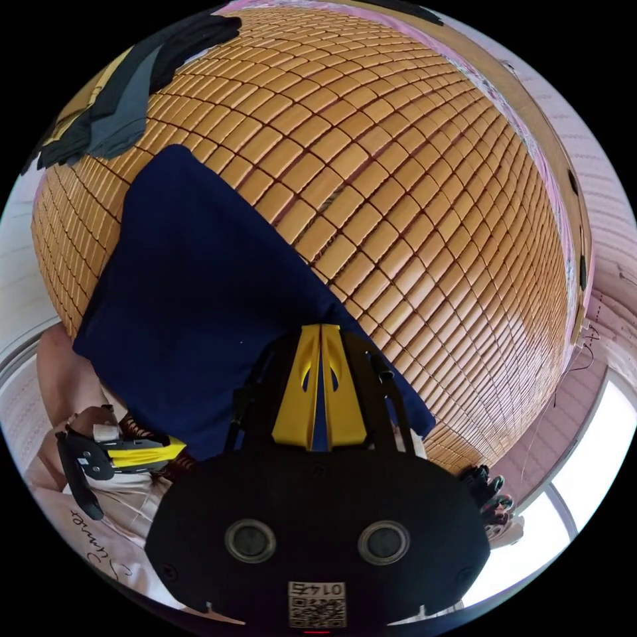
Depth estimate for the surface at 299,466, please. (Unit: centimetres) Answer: 4.5 centimetres
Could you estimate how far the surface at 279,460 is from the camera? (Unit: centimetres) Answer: 4.6 centimetres
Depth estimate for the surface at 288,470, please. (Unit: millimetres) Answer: 44 millimetres
